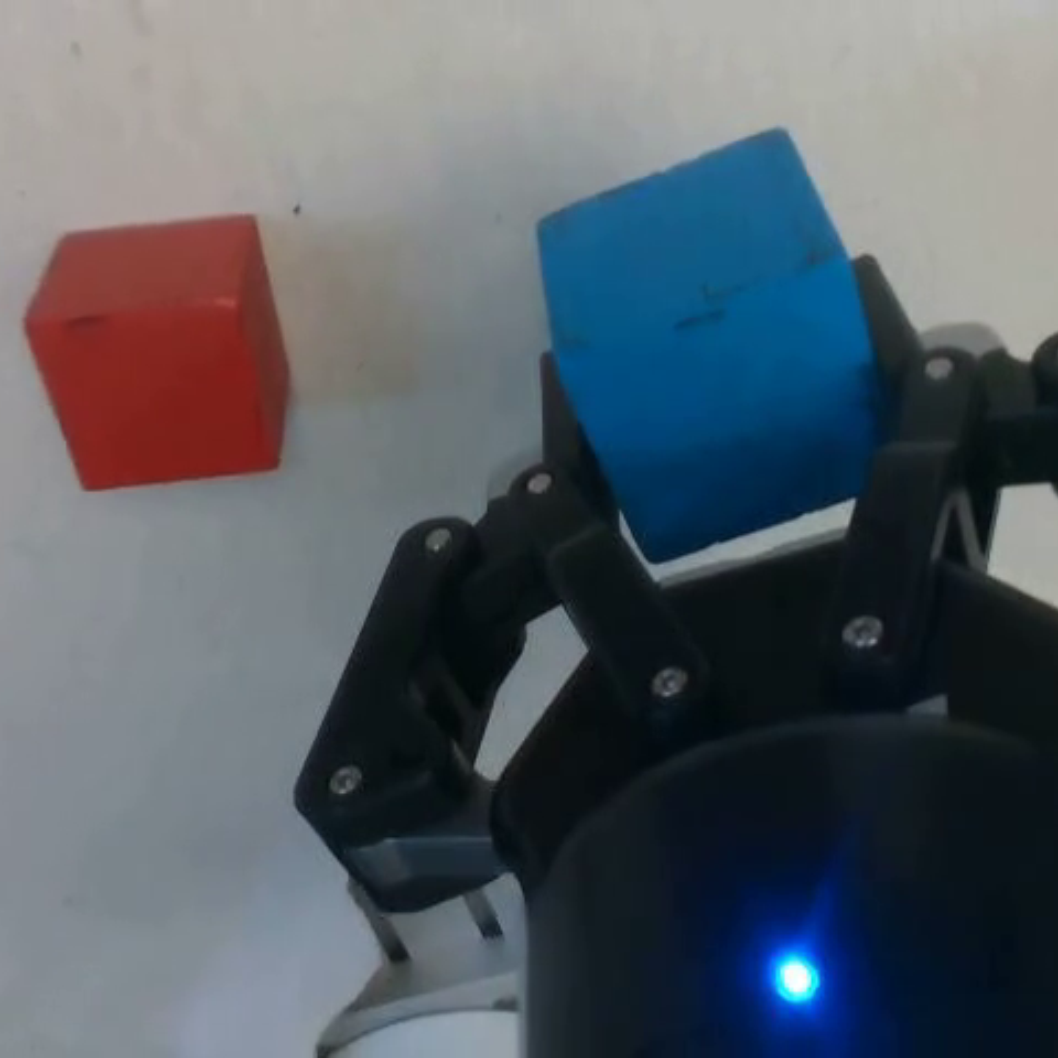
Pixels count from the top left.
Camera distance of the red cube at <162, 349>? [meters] About 0.315 meters.
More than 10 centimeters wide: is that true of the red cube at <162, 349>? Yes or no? No.
